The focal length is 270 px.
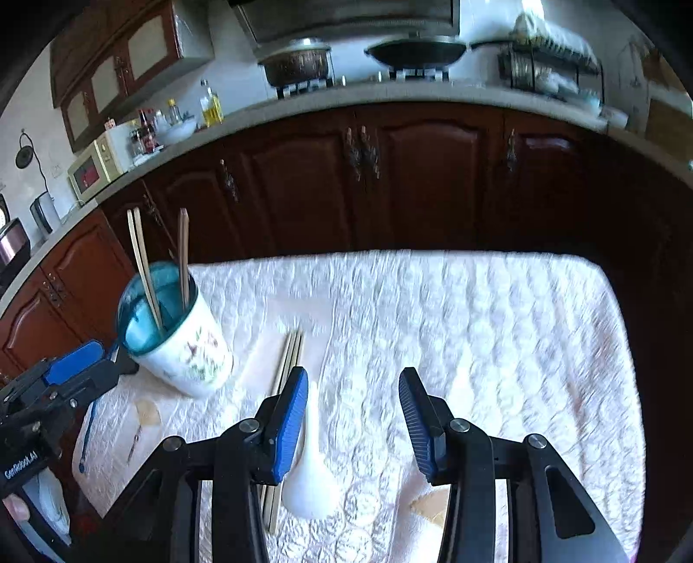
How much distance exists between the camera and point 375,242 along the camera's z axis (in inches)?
32.90

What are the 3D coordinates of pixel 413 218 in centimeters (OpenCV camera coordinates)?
(19.2, -26.6, 75.6)

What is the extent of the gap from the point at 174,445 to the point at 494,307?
0.317 m

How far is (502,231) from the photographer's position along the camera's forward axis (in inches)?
28.61

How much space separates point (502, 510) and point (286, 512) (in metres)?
0.192

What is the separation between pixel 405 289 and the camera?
31.4cm

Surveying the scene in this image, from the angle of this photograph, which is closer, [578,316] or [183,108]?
[578,316]

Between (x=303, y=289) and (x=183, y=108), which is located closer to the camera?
(x=303, y=289)

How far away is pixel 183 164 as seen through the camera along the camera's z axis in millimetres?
662

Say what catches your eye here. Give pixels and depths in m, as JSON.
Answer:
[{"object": "white floral cup", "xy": [195, 355], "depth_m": 0.248}, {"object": "white spoon", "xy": [312, 468], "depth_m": 0.216}, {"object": "white quilted cloth", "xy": [477, 325], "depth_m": 0.280}]

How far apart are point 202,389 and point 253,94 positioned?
50.79 inches

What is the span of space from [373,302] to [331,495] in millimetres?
218

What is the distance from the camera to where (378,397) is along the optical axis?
260 millimetres

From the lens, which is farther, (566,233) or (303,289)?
(566,233)

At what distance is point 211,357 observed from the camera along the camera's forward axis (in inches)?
10.75

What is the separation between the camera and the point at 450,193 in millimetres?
676

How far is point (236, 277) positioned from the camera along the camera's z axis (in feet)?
1.223

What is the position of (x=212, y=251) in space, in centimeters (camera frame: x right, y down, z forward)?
(-53.1, -21.9, 92.5)
